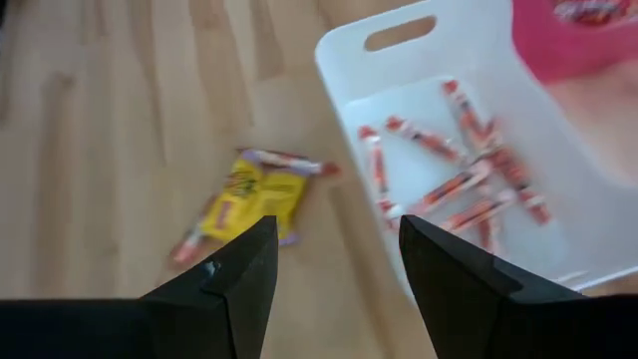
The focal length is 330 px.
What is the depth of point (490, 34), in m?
0.24
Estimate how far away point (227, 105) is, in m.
0.31
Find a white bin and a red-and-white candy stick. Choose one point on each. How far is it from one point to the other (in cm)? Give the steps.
White bin: pixel (382, 83), depth ≈ 27.8 cm
Red-and-white candy stick: pixel (400, 126), depth ≈ 26.6 cm
Offset in the image plane ≈ 4.1 cm
Depth offset = 27.8 - 26.6 = 1.2 cm
Distance = √(offset in the image plane² + depth offset²) = √(4.1² + 1.2²) = 4.3 cm
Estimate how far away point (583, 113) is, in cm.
26.3
